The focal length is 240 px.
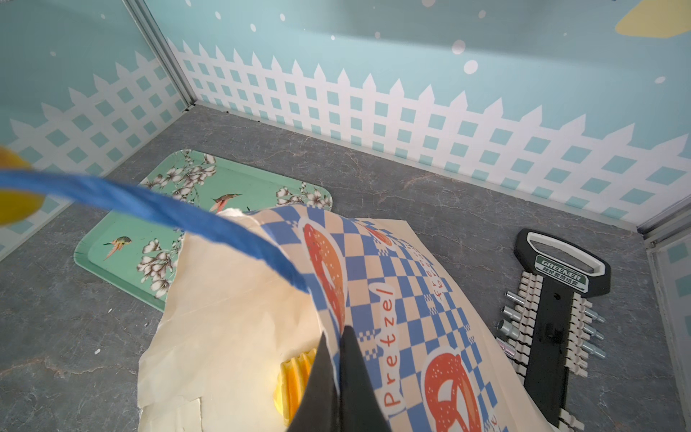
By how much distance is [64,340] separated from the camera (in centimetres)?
39.5

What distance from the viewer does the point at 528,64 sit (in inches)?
14.38

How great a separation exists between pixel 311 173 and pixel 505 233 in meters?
0.41

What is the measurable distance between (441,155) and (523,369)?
0.38 metres

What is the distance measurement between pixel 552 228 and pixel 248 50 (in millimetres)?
736

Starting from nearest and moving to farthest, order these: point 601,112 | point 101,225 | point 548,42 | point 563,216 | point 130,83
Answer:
1. point 548,42
2. point 601,112
3. point 563,216
4. point 101,225
5. point 130,83

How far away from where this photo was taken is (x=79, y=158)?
61.7 cm

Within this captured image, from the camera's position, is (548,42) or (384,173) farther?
(384,173)

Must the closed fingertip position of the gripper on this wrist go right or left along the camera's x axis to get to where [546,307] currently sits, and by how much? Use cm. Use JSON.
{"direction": "right", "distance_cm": 31.0}

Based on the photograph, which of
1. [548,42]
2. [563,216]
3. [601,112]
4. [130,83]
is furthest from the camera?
[130,83]

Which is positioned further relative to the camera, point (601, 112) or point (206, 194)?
point (206, 194)

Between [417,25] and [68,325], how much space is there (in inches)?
29.49

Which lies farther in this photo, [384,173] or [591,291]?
[384,173]

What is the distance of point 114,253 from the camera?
0.48 meters

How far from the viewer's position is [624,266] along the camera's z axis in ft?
1.30

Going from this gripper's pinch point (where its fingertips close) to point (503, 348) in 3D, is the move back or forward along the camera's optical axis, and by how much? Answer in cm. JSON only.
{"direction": "forward", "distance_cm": 24.3}

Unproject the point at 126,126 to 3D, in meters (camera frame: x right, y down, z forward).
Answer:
(-0.607, -0.214, 0.689)

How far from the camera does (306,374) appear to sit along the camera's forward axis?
0.782ft

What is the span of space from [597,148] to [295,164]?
0.56 metres

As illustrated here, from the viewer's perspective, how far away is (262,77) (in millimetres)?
623

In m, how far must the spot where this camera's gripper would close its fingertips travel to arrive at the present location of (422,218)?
0.41

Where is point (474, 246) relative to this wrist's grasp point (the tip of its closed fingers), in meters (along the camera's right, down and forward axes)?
(0.245, 0.015, 0.341)

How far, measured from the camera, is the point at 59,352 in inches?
15.18

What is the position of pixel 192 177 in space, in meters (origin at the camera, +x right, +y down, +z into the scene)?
(-0.351, -0.066, 0.576)

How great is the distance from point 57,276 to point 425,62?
0.78 meters

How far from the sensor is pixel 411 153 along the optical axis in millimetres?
574

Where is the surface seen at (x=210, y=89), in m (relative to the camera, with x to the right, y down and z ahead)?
(-0.400, -0.342, 0.751)
